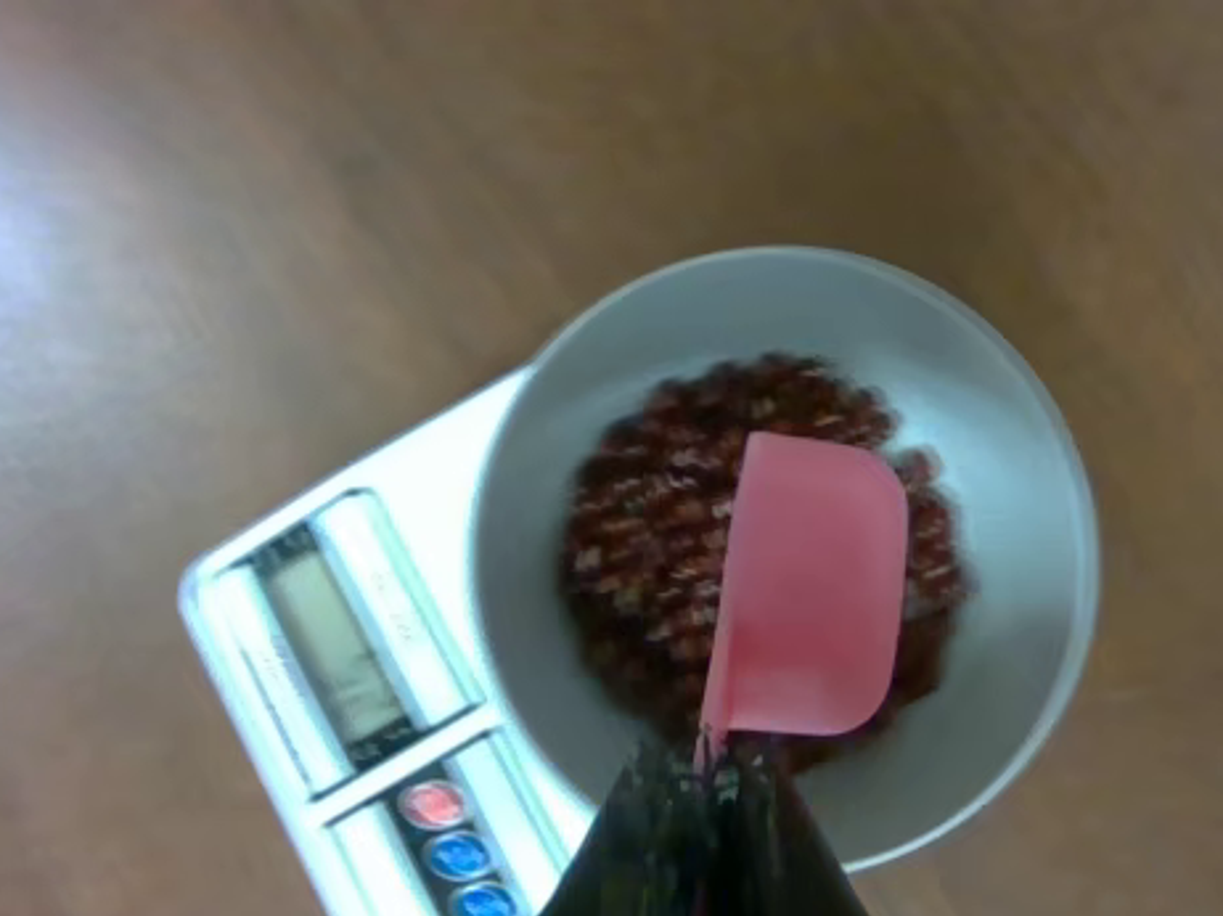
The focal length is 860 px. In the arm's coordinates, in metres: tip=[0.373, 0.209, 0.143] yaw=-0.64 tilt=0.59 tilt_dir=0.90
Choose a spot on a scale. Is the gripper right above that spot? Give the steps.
Scale: at (438, 822)
Where the gripper would land: (712, 702)
Offset right in the image: about -0.072 m
Offset up in the image: about -0.035 m
Image right, in the arm's axes = (cos(yaw), sin(yaw)) = (cos(-0.64), sin(-0.64)) = (0.802, -0.597)
Image up, in the arm's axes = (-sin(yaw), cos(yaw)) = (0.597, 0.802)
Move = offset right * image right + offset up * image up = -0.072 * (0.802, -0.597) + (-0.035) * (0.597, 0.802) = (-0.079, 0.015) m
New position = tip + move = (0.373, 0.209) + (-0.079, 0.015) = (0.294, 0.224) m
Distance to move = sqrt((-0.079)^2 + 0.015^2) = 0.080 m
Lined up (within 0.02 m)? 0.080 >= 0.02, so no
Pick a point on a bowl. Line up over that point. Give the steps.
Bowl: at (731, 305)
Where the gripper would land: (712, 702)
Offset right in the image: about 0.002 m
Offset up in the image: about 0.085 m
Image right, in the arm's axes = (cos(yaw), sin(yaw)) = (cos(-0.64), sin(-0.64)) = (0.802, -0.597)
Image up, in the arm's axes = (-sin(yaw), cos(yaw)) = (0.597, 0.802)
Move = offset right * image right + offset up * image up = 0.002 * (0.802, -0.597) + 0.085 * (0.597, 0.802) = (0.052, 0.067) m
New position = tip + move = (0.373, 0.209) + (0.052, 0.067) = (0.425, 0.276) m
Distance to move = sqrt(0.052^2 + 0.067^2) = 0.085 m
Lined up already (within 0.02 m)? 0.085 >= 0.02, so no
